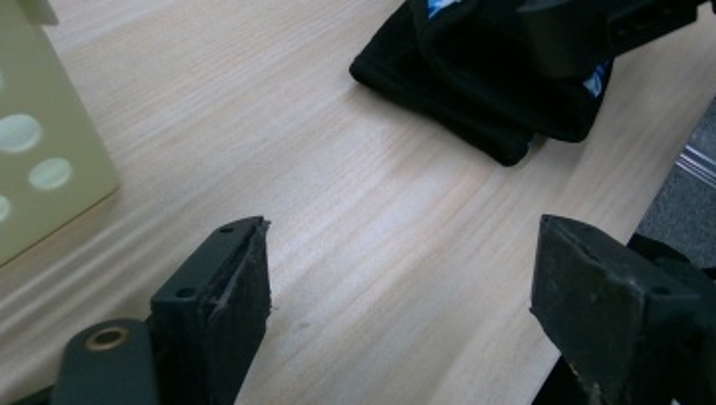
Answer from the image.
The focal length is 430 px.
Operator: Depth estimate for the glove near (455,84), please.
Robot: It's about 14.0 centimeters away.
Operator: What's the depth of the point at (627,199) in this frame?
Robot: Approximately 15.2 centimeters.
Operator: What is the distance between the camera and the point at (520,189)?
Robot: Somewhere near 14.9 centimeters.
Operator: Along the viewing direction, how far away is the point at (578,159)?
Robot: It's roughly 15.9 centimeters from the lens.
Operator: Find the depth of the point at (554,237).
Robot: Roughly 8.4 centimeters from the viewpoint.
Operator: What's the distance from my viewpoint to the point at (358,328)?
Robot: I'd estimate 11.7 centimeters.
